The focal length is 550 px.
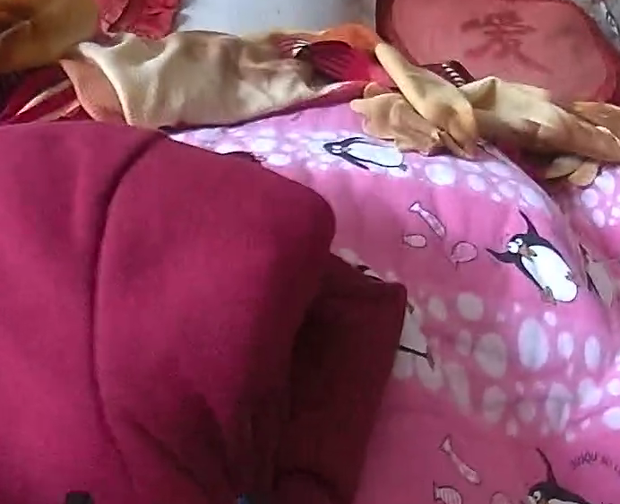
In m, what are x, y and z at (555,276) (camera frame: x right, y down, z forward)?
(0.136, 0.007, 0.283)

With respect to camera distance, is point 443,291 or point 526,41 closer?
point 443,291

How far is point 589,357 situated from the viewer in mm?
263

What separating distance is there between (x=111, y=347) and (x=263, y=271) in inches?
2.12

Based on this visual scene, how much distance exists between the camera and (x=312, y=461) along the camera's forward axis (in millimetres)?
181

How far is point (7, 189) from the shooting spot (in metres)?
0.207

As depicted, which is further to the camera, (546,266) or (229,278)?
(546,266)

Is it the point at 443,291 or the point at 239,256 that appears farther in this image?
the point at 443,291

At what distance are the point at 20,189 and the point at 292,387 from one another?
13.6cm

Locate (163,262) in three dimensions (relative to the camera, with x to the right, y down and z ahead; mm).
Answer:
(-48, 3, 177)

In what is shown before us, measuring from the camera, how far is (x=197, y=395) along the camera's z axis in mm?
149

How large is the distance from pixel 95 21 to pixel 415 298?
34.7cm

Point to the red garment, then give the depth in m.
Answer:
[80, 307], 0.168 m

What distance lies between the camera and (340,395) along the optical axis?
19.8cm

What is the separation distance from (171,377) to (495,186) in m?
0.247

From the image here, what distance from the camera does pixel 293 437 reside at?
0.182 m

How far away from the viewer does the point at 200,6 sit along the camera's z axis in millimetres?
690

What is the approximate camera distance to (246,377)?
157 mm
